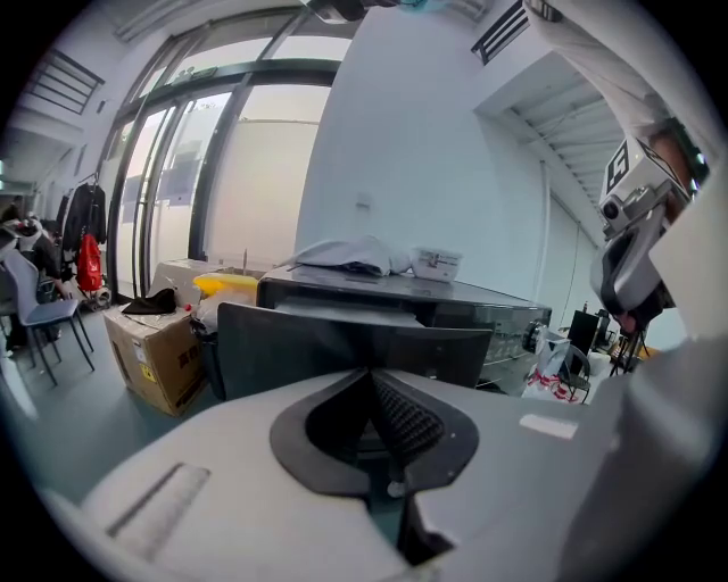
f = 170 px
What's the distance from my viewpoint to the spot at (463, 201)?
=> 106.9 cm from the camera.
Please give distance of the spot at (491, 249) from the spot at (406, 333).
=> ~149.6 cm
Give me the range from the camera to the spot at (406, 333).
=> 11.7 cm or so.
